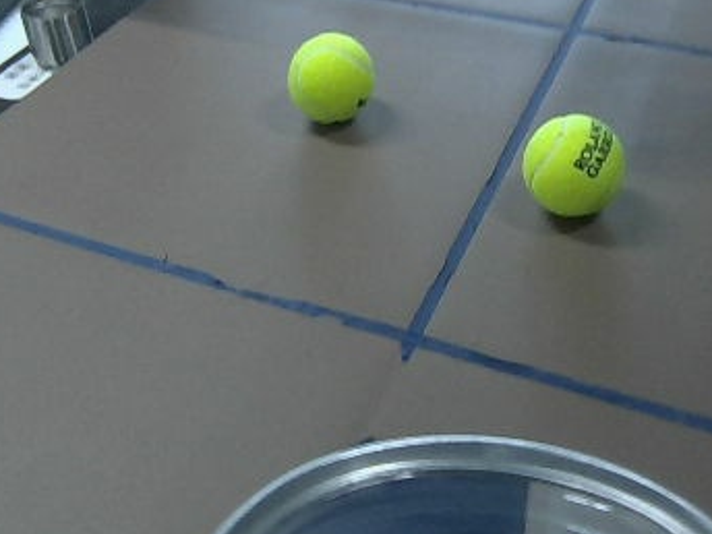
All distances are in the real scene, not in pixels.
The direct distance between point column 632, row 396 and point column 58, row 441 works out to thirty-two centimetres.
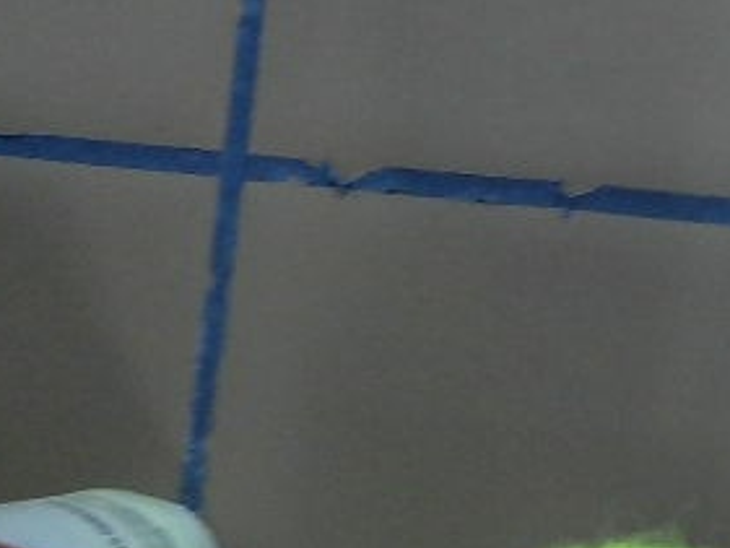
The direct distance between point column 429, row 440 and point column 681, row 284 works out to eleven centimetres.
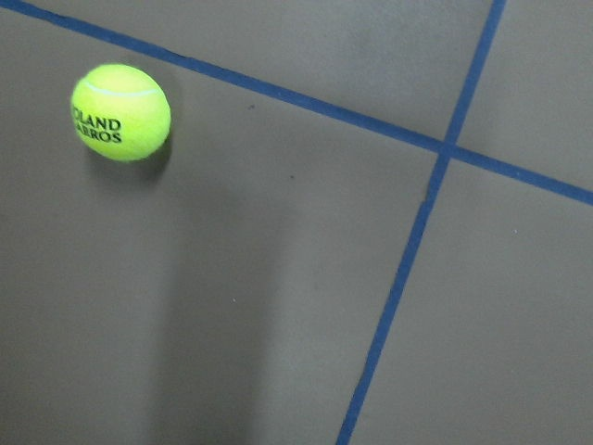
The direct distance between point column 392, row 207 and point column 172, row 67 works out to twenty-one centimetres.
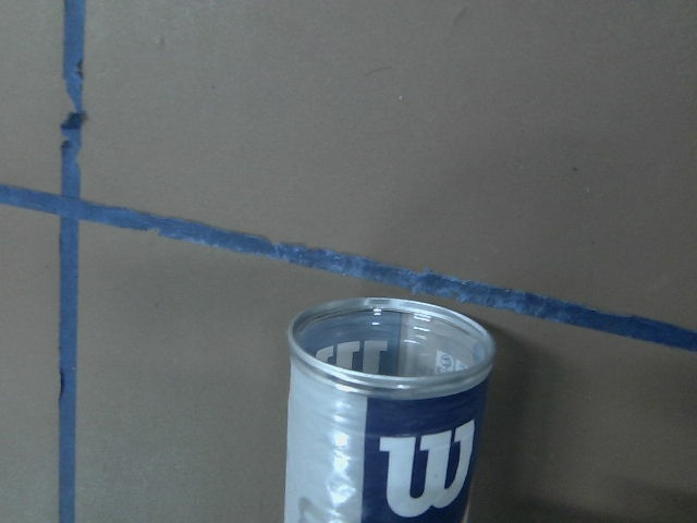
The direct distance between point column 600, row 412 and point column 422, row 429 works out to ten centimetres.
